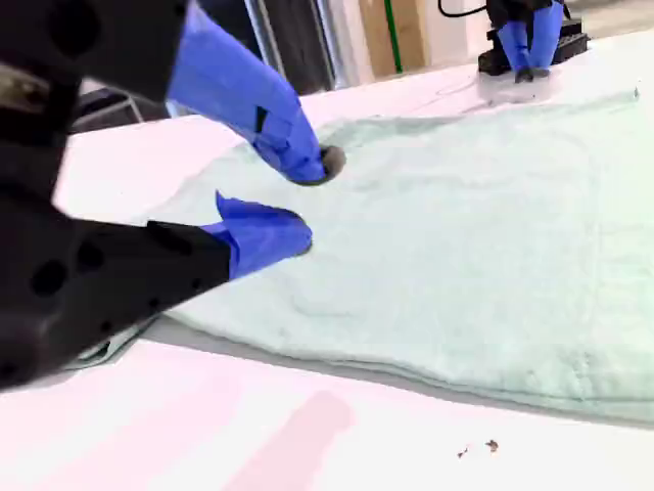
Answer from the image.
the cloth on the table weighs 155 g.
Operator: So how far away from us is point (15, 408) in this picture in m?
Robot: about 0.162 m
Operator: Which is farther away in this picture, the cloth at (460, 235) or point (424, 332)?
Robot: the cloth at (460, 235)
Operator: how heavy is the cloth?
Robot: the cloth weighs 155 g.
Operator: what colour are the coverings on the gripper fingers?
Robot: bright blue
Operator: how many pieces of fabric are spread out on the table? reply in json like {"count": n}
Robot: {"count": 1}
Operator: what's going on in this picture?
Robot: a black gripper with blue-wrapped fingers is held over a pale green cloth laid on a white table, with part of another similar gripper at the top right.
